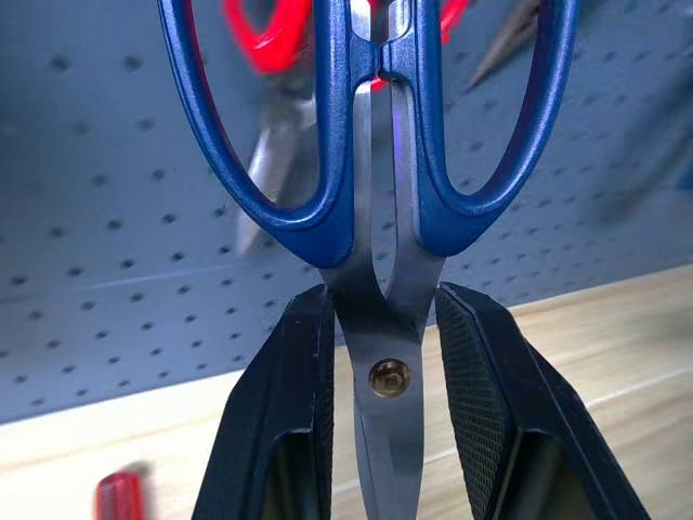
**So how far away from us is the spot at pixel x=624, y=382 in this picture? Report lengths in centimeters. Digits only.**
31.8

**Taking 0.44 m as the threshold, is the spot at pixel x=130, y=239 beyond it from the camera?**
No.

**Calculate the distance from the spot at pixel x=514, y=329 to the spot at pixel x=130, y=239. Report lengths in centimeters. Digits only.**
20.9

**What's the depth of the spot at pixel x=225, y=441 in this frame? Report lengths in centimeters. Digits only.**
6.1

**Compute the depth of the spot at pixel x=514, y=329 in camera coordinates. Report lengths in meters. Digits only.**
0.075

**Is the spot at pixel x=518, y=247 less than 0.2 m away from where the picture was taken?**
No.

